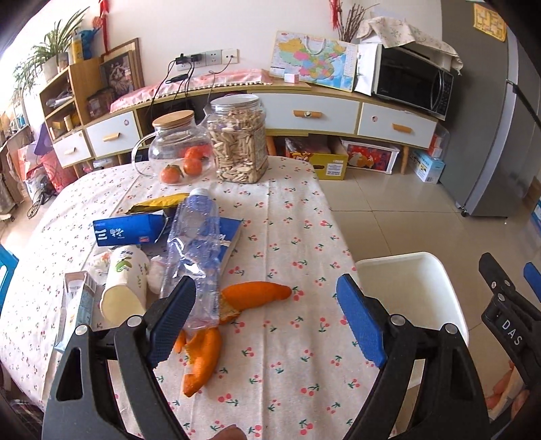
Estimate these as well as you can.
Query: I want to know how far point x=269, y=310 is from the camera. Use cm.
Result: 21.4 cm
Query: Any idea how far point x=215, y=305 is from point x=228, y=303? Use cm.
Result: 2.6 cm
Query: When you look at this picture and think about how far things are from the camera, which would you say is nearer, point x=215, y=305 or point x=265, y=192?
Result: Point x=215, y=305
Query: From the camera, how far is point x=248, y=247? Use cm.
Result: 27.7 cm
Query: Of point x=167, y=304 and point x=228, y=303, which is a longer way from the camera?
Result: Point x=228, y=303
